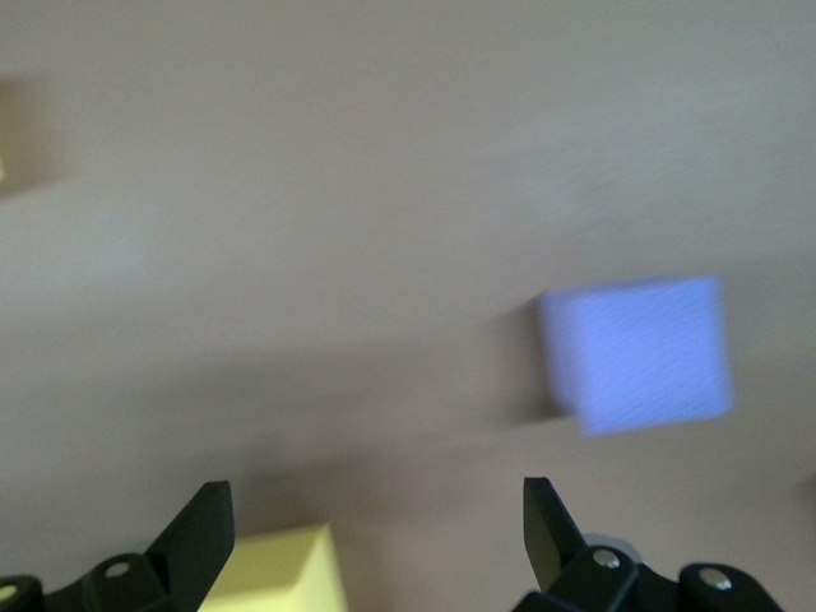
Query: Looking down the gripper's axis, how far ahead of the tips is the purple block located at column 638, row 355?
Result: 1.8 inches
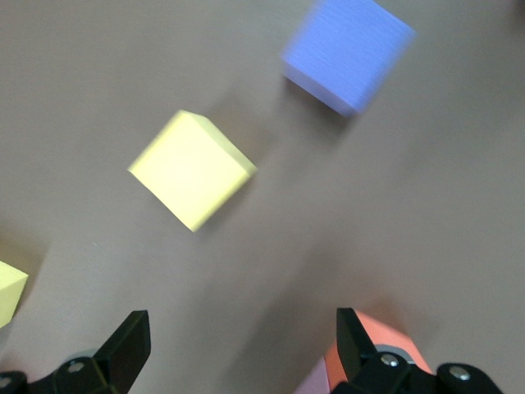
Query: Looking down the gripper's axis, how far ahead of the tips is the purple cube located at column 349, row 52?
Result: 2.0 inches
